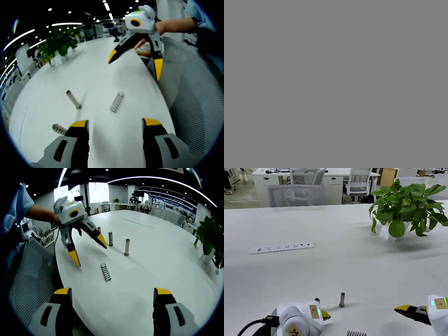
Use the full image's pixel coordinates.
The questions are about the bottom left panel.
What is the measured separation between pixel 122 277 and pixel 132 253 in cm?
10.1

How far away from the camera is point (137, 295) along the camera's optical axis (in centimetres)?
14.6

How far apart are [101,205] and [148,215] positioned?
404.6 centimetres

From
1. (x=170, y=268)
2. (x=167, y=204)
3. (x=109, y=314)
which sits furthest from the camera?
(x=167, y=204)

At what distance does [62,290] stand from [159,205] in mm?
7483

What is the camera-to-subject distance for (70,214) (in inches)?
5.57

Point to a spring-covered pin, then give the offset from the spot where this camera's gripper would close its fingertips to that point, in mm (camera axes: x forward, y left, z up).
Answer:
(111,239), offset (147, 12, 120)

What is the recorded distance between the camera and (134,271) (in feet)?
0.648

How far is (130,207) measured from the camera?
3257 mm

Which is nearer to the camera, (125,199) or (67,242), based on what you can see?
(67,242)

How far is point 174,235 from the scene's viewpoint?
15.50 inches

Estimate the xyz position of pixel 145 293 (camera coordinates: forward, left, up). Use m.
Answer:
(0.147, -0.077, -0.092)

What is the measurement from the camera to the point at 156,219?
708 millimetres

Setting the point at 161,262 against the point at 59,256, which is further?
the point at 59,256

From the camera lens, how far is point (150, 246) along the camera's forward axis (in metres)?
0.286

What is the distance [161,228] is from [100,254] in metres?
0.533

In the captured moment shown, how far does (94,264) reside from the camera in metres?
0.223

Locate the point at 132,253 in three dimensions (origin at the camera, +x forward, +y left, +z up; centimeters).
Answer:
(25.5, -6.8, 0.4)
